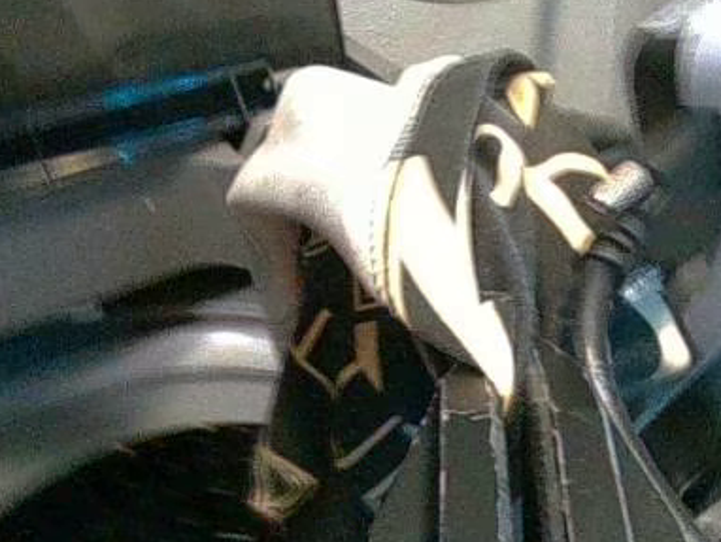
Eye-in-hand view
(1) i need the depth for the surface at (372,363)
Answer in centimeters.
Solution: Approx. 12.0 cm
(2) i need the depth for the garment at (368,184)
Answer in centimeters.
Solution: Approx. 10.4 cm
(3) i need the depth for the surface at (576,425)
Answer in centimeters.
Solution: Approx. 7.4 cm
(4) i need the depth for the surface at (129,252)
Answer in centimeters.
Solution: Approx. 37.5 cm
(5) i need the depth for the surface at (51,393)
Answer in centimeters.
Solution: Approx. 41.8 cm
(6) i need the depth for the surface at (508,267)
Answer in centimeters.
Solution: Approx. 9.4 cm
